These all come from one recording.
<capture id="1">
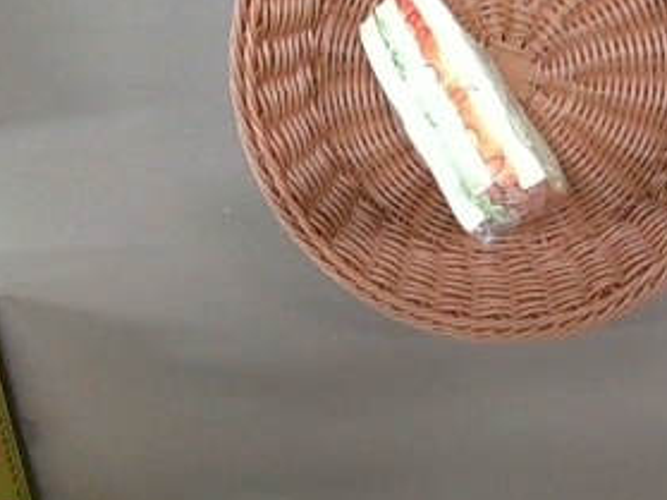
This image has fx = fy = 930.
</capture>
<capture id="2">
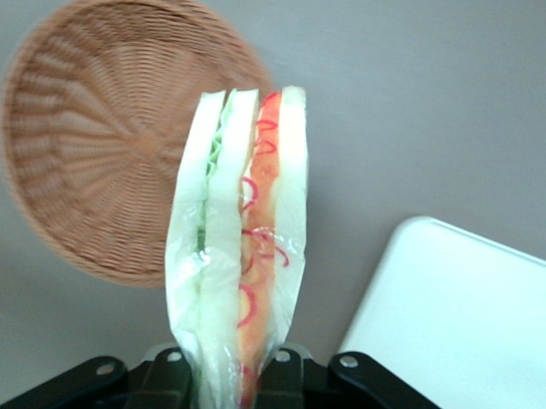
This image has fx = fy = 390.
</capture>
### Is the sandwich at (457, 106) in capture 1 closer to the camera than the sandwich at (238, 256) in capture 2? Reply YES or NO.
NO

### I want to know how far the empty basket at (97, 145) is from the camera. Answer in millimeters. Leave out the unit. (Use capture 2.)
426

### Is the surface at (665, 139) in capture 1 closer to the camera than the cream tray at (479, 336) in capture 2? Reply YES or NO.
NO

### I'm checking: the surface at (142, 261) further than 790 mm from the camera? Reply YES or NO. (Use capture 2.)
NO

